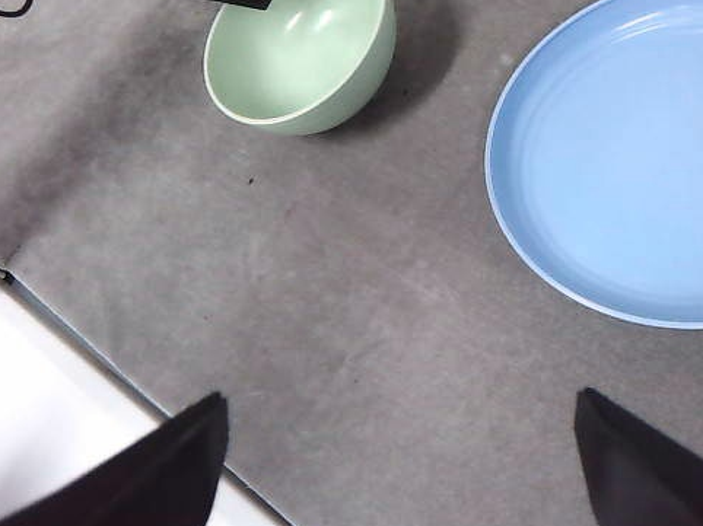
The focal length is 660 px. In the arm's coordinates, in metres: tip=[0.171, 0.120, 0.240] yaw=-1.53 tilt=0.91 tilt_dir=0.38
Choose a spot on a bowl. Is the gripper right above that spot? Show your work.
Bowl: at (304, 29)
Going straight down, the gripper lands at: (584, 518)
Offset right in the picture: about -0.151 m
Offset up in the picture: about 0.322 m
Picture right, in the arm's axes = (cos(yaw), sin(yaw)) = (cos(-1.53), sin(-1.53)) = (0.041, -0.999)
Picture up, in the arm's axes = (-sin(yaw), cos(yaw)) = (0.999, 0.041)
Move = offset right * picture right + offset up * picture up = -0.151 * (0.041, -0.999) + 0.322 * (0.999, 0.041) = (0.315, 0.164) m
Target = tip + move = (0.171, 0.120) + (0.315, 0.164) = (0.486, 0.284) m
Length of the move = sqrt(0.315^2 + 0.164^2) = 0.355 m
Lined up (within 0.02 m)? 0.355 >= 0.02, so no
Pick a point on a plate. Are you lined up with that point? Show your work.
Plate: at (681, 147)
Going straight down, the gripper lands at: (584, 518)
Offset right in the picture: about 0.073 m
Offset up in the picture: about 0.182 m
Picture right, in the arm's axes = (cos(yaw), sin(yaw)) = (cos(-1.53), sin(-1.53)) = (0.041, -0.999)
Picture up, in the arm's axes = (-sin(yaw), cos(yaw)) = (0.999, 0.041)
Move = offset right * picture right + offset up * picture up = 0.073 * (0.041, -0.999) + 0.182 * (0.999, 0.041) = (0.185, -0.065) m
Target = tip + move = (0.171, 0.120) + (0.185, -0.065) = (0.356, 0.055) m
Length of the move = sqrt(0.185^2 + (-0.065)^2) = 0.196 m
Lined up (within 0.02 m)? 0.196 >= 0.02, so no
